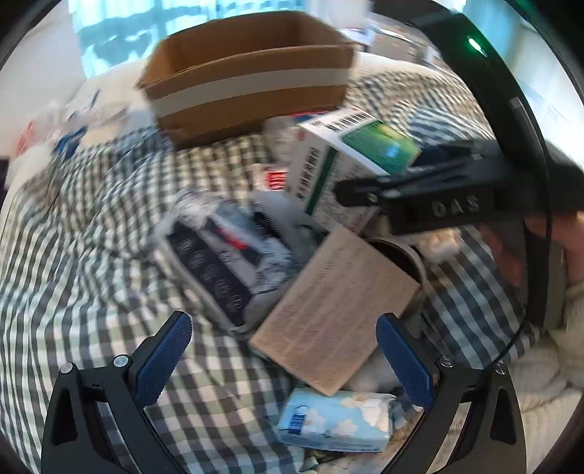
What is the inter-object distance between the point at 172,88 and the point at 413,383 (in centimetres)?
30.4

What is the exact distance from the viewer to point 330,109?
0.307 metres

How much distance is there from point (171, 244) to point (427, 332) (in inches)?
9.76

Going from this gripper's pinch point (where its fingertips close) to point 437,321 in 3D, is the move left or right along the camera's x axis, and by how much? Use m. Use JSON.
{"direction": "right", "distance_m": 0.144}

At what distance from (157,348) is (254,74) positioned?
275mm

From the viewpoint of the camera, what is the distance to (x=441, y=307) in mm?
170

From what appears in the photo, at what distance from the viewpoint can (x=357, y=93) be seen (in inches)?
13.37

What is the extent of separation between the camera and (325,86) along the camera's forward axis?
0.833 feet

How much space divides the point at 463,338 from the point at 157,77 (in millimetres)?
437

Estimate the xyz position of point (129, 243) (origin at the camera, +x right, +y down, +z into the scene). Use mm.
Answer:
(-151, -6, 181)

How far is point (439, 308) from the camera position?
0.171 meters

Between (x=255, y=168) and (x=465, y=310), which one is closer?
(x=465, y=310)

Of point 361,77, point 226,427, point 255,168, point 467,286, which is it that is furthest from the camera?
point 361,77

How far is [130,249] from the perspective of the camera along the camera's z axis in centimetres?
17.8

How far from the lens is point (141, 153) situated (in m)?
0.266

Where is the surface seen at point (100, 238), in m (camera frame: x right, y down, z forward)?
(-0.195, -0.011, 0.179)

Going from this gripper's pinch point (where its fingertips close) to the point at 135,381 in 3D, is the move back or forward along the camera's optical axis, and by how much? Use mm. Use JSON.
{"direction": "back", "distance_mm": 77}

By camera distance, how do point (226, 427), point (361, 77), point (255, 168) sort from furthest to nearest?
1. point (361, 77)
2. point (255, 168)
3. point (226, 427)

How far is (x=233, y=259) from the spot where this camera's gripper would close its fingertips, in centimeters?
6.0

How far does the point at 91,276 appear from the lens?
0.484 ft

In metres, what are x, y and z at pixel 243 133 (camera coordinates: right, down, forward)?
(-0.059, -0.167, 0.292)

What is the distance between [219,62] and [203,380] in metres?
0.297

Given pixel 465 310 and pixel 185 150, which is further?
pixel 185 150

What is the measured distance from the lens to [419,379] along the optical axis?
6.0 cm

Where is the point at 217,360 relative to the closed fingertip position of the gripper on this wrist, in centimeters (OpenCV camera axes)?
(-5.0, 4.9, 1.8)

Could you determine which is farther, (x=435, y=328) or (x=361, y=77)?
(x=361, y=77)

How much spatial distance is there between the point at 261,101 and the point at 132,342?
11.85 inches
